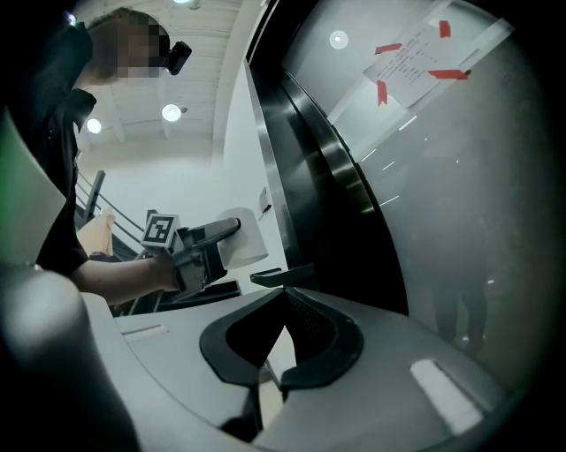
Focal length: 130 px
**Let me know the depth of the point at (408,201). No need to be exact.**
About 26 centimetres.

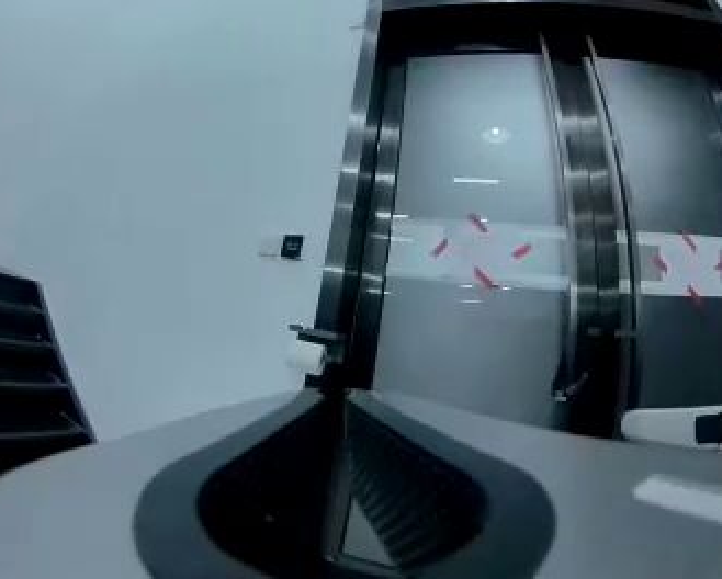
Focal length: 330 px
**Let me know the depth of the point at (95,174). No need to be exact.**
About 163 centimetres.

